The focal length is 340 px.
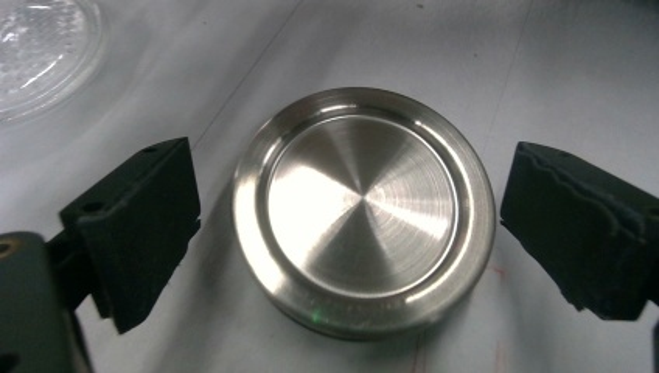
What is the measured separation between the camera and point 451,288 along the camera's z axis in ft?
0.271

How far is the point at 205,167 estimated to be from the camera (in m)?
0.112

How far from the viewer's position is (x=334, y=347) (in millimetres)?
93

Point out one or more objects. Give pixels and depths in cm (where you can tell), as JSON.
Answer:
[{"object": "metal lid", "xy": [362, 209], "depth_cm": 9.1}, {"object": "glass jar", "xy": [42, 50]}]

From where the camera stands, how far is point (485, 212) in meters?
0.090

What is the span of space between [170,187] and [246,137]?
0.048 meters

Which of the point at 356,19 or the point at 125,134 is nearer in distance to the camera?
the point at 125,134

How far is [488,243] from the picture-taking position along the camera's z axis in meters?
0.087

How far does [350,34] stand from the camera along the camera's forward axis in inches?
5.44

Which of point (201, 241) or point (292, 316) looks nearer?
point (292, 316)

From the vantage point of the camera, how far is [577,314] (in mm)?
100

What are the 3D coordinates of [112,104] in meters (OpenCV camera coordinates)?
(-0.078, -0.029, 0.120)

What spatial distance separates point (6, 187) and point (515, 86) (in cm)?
18.2

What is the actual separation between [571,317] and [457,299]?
0.046m

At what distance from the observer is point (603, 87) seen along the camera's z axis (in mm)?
135

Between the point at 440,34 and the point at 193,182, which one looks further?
the point at 440,34

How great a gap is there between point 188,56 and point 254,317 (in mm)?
100

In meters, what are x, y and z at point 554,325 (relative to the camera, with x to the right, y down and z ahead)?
(0.066, 0.041, 0.098)
